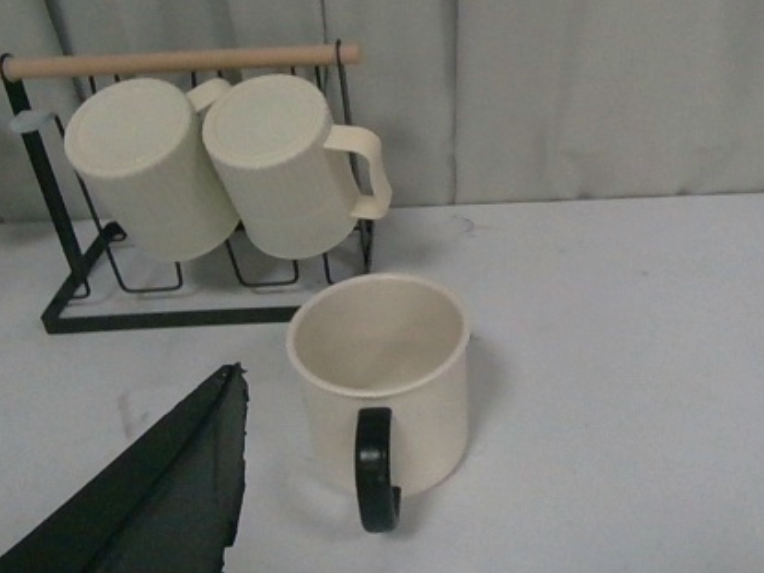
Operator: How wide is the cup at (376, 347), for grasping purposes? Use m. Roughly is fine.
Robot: 0.08 m
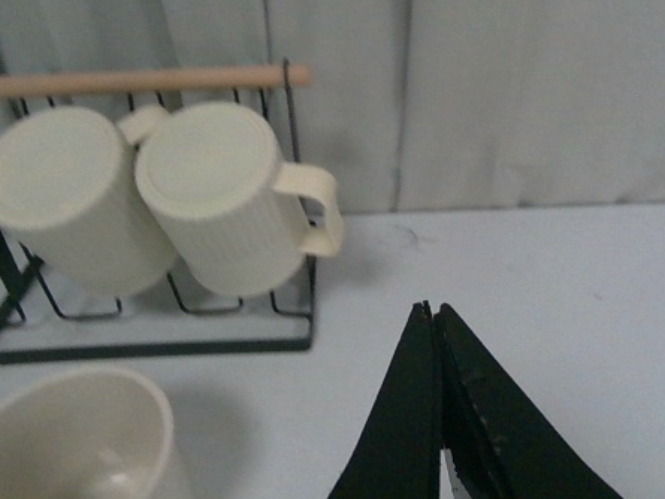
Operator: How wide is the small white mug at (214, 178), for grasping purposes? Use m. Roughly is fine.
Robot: 0.07 m
